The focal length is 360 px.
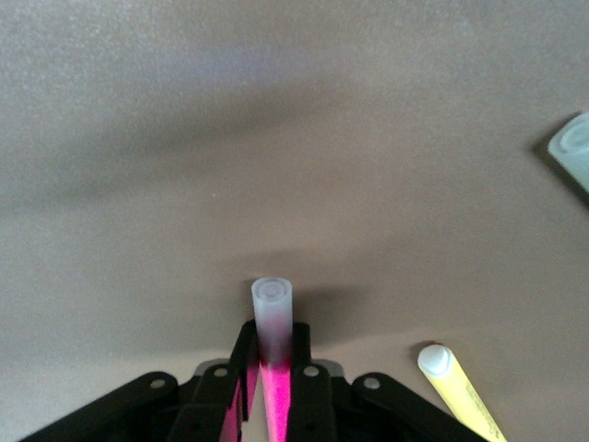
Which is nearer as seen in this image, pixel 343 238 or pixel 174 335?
pixel 343 238

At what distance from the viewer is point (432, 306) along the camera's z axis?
14.5 centimetres

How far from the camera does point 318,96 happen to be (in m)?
0.102

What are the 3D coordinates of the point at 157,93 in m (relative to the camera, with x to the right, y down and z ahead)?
(-0.040, -0.038, 0.102)

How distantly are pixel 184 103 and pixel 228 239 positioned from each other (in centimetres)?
4.9

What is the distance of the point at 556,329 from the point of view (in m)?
0.151

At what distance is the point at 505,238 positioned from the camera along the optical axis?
0.417 feet

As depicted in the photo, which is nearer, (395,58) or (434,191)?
(395,58)

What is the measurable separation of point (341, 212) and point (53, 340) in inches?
5.65

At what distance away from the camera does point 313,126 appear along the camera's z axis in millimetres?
107

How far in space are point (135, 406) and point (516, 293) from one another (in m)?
0.141

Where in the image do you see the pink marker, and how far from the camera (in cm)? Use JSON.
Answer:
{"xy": [274, 318], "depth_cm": 14.0}

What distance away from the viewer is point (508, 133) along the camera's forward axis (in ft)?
0.350

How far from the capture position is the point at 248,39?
94 millimetres

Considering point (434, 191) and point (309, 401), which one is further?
point (434, 191)

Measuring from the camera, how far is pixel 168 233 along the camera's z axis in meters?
0.128

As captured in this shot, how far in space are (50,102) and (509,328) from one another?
18.8cm

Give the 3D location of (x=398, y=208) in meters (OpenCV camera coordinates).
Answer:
(0.035, -0.006, 0.121)
